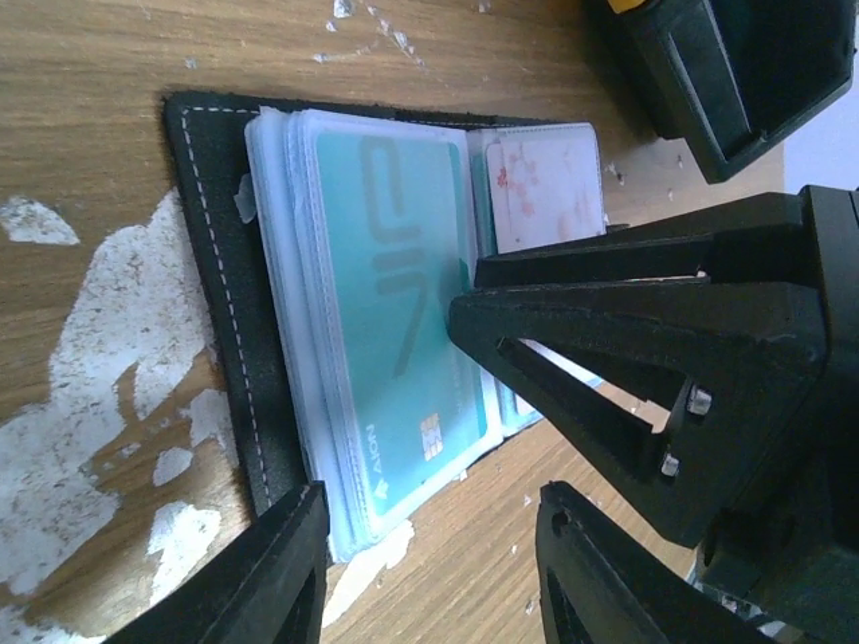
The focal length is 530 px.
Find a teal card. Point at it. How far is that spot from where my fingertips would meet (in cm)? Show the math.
Where the fingertips would meet: pixel (431, 516), depth ≈ 9.5 cm
Teal card: pixel (395, 193), depth ≈ 12.4 cm
Forward = object depth − fingertip depth = 12.4 − 9.5 = 2.9 cm
Right of the fingertips ≈ -0.8 cm
Down from the fingertips ≈ -6.6 cm
Total distance = √(forward² + right² + down²) = √(2.9² + (-0.8)² + (-6.6)²) = 7.3 cm
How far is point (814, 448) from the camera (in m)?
0.09
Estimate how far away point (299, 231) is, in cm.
10.5
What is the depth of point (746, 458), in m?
0.10
